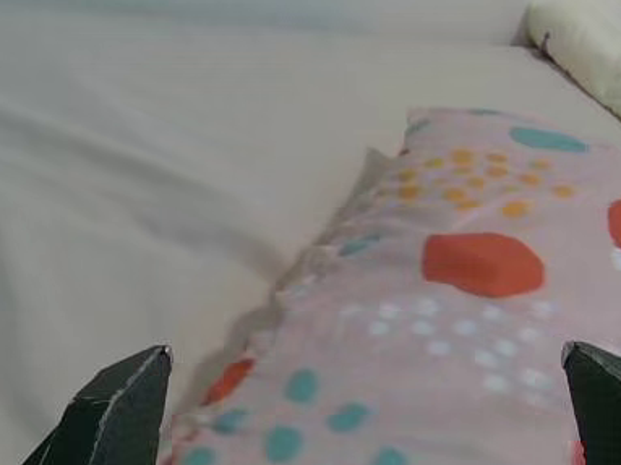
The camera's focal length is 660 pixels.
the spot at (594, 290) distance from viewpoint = 29.4 centimetres.
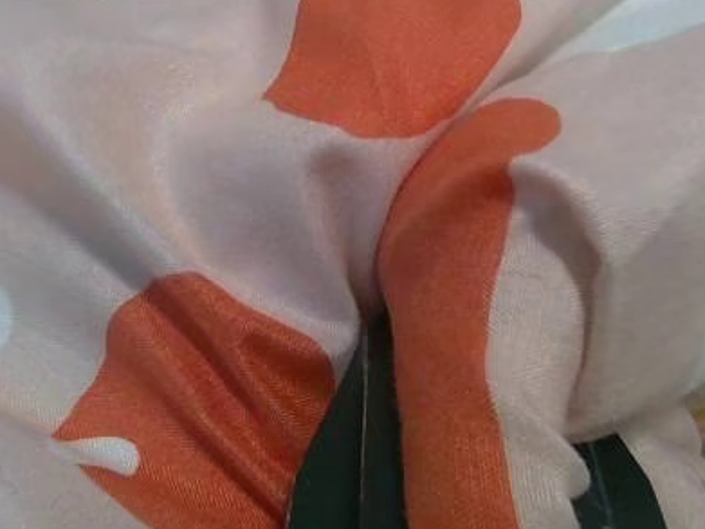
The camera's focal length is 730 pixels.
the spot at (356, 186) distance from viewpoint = 9.2 centimetres.
